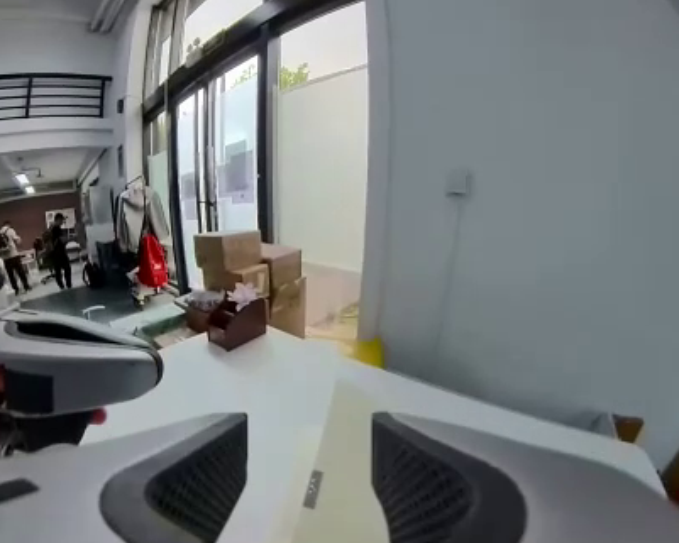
Please tell me whether the spot at (100,158) or the spot at (400,163) is farther from the camera. Reply in plain English. The spot at (100,158) sits farther back.
Please tell me whether the spot at (395,131) or the spot at (107,200) is farther from the camera. Reply in plain English. The spot at (107,200) sits farther back.
Please tell me whether the spot at (498,151) or the spot at (317,444) is farther from the camera. Reply in plain English. The spot at (498,151) sits farther back.
Find the distance between the spot at (163,290) and the camera. Use mm. No need to be exact. Reply in plain English. I'd say 2769 mm.
How far apart, point to point, are the spot at (498,151) and the spot at (107,200)? Use mm. No need to be exact. Reply in plain English. Just about 5373 mm.
What's the spatial distance between the spot at (400,163) and the spot at (163,290)? Use mm. No need to be exact. Reply in plain English. roughly 3110 mm
